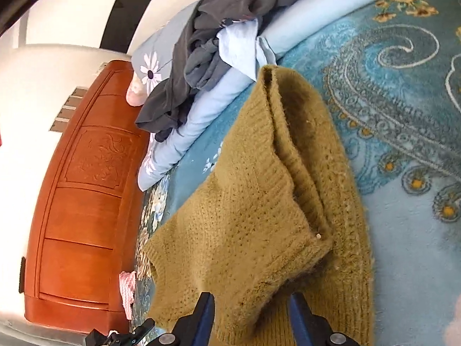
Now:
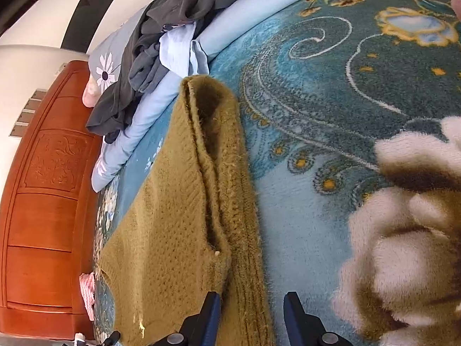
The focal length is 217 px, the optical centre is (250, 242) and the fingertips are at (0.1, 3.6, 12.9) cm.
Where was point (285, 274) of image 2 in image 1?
[399, 304]
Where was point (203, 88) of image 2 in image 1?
[288, 80]
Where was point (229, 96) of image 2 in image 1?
[318, 97]
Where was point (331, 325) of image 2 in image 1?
out of view
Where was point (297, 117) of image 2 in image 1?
[405, 132]
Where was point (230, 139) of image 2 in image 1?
[333, 145]
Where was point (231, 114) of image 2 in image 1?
[326, 117]
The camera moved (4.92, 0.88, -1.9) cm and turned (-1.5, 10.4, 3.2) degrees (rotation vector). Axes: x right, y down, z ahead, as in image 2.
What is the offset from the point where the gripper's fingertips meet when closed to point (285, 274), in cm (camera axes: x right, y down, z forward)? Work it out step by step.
In image 1: (399, 304)
Lens distortion: too large to triangulate
Depth ≈ 13.9 cm
Right of the camera = (x - centre x) × depth / focal length = (285 - 250) × 13.9 / 217 = 2.2 cm
Down from the camera = (y - centre y) × depth / focal length = (274 - 242) × 13.9 / 217 = 2.0 cm
Offset = (right, down, depth) - fingertips = (2.2, 2.0, 13.9) - (0.1, 3.6, 12.9) = (2.1, -1.6, 1.0) cm
Would the fingertips close on that exact spot? maybe
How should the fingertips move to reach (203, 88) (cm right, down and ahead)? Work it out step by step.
In image 1: (288, 80)
Lens distortion: too large to triangulate
Depth ≈ 18.0 cm
Right of the camera ≈ -4.9 cm
Down from the camera ≈ -16.0 cm
Offset = (right, down, depth) - fingertips = (-4.9, -16.0, 18.0) - (0.1, 3.6, 12.9) = (-5.0, -19.6, 5.1) cm
Would the fingertips close on that exact spot? no
